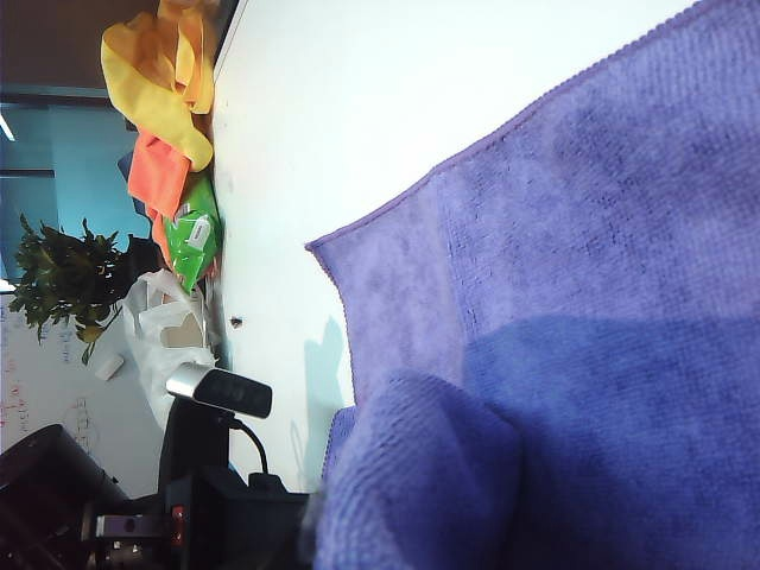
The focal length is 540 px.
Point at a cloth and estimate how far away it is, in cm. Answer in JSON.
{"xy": [157, 58], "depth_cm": 75.8}
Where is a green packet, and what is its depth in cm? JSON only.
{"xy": [194, 232], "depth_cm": 75.1}
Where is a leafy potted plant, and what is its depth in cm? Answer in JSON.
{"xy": [75, 278], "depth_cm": 89.1}
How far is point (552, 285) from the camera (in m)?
0.185
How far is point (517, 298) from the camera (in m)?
0.202
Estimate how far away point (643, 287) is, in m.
0.153
